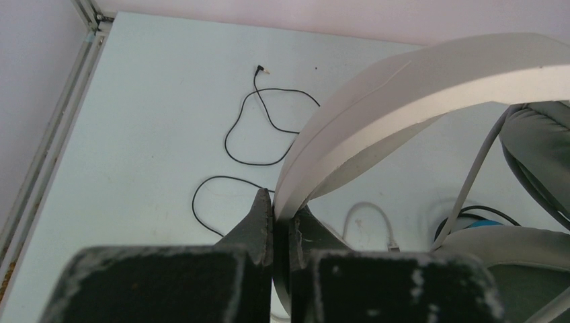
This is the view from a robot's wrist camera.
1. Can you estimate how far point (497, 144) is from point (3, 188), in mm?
901 millimeters
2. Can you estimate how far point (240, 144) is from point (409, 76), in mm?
454 millimeters
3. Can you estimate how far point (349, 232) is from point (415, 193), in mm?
150 millimeters
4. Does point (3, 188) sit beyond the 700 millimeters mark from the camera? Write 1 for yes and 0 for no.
0
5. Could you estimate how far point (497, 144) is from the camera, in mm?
594 millimeters
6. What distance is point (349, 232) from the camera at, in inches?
18.9 inches
